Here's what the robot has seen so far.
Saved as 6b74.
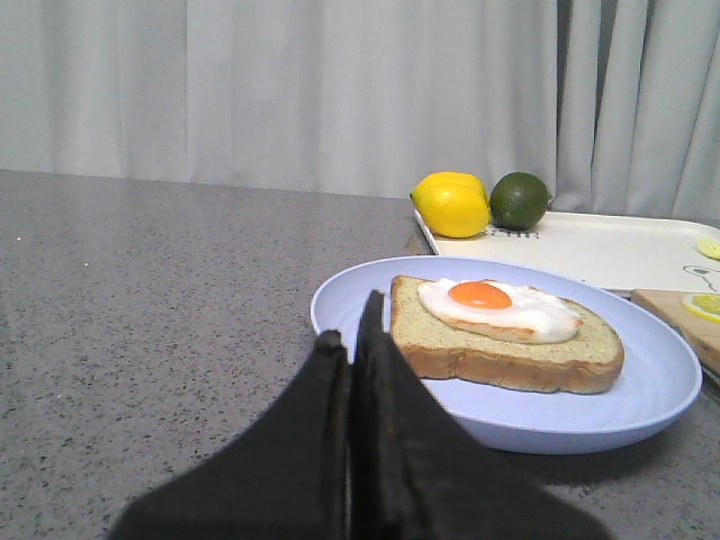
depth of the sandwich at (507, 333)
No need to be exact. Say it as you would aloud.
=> thirty-two centimetres
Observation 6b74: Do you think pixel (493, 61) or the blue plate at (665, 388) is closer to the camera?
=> the blue plate at (665, 388)
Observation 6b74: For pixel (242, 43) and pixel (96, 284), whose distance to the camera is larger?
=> pixel (242, 43)
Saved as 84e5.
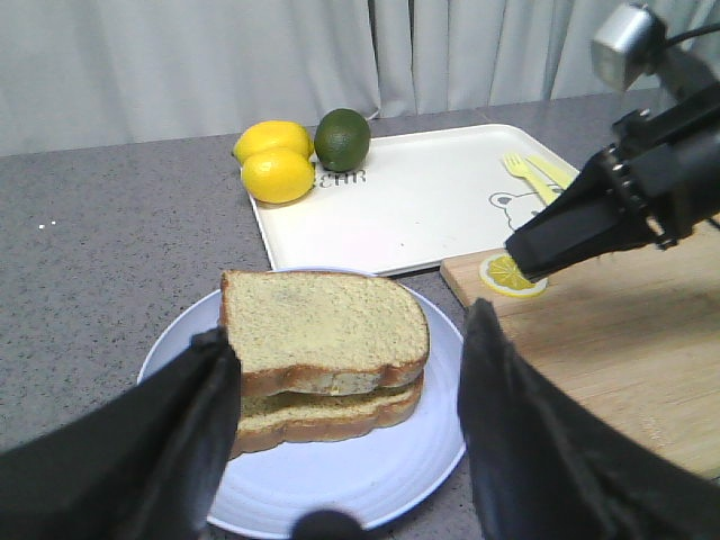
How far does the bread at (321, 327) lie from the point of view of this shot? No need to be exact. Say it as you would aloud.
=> thirty-six centimetres
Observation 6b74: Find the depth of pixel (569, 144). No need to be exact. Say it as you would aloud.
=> seventy-seven centimetres
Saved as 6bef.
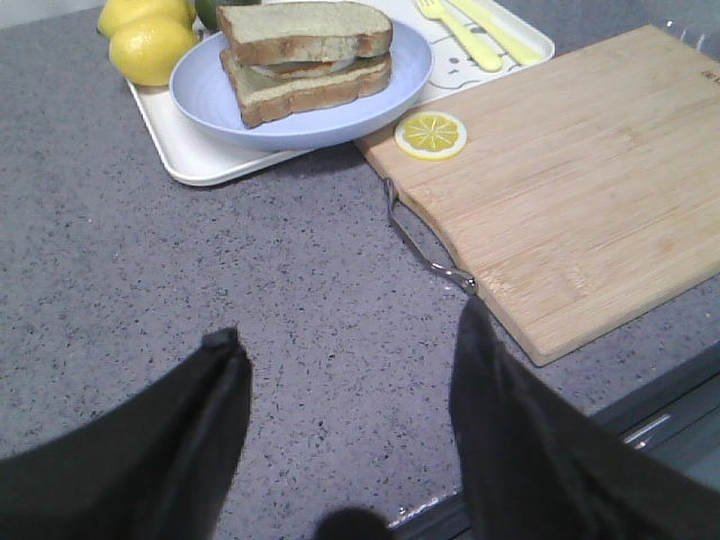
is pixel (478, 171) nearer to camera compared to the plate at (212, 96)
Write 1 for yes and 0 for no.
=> 1
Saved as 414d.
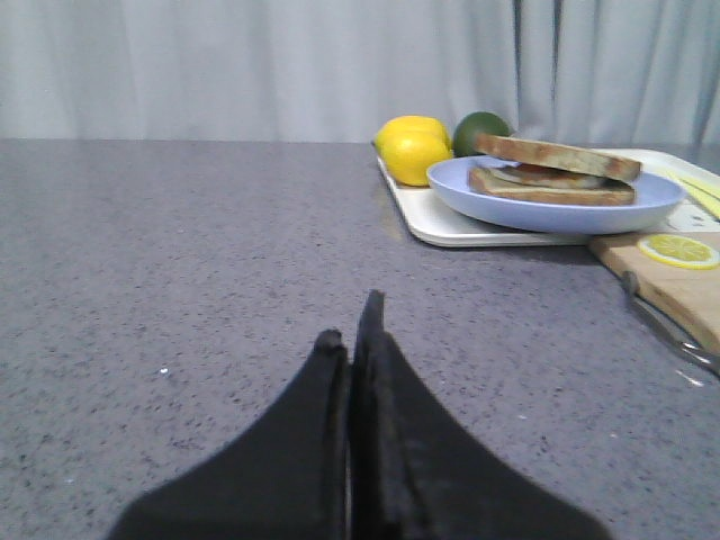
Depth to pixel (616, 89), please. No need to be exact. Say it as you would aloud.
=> seventy-nine centimetres
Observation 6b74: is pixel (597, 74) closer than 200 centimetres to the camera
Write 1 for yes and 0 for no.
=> 1
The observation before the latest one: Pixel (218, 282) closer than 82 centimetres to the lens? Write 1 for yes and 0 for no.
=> 1
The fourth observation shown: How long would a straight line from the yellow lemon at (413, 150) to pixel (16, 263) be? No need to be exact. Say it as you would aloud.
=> thirty-seven centimetres
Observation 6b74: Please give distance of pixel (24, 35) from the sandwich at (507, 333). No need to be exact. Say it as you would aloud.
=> seventy-two centimetres
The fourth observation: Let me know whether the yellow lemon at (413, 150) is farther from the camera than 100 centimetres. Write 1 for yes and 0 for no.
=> 0
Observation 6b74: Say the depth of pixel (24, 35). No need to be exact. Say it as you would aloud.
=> seventy-one centimetres
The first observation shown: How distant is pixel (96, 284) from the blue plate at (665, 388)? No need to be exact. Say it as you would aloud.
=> thirty-nine centimetres
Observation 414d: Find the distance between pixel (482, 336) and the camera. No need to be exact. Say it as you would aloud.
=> thirty-five centimetres
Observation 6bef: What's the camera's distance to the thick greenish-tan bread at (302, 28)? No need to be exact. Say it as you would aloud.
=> forty-four centimetres
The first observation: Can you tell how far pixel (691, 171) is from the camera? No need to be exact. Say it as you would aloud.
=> seventy-nine centimetres
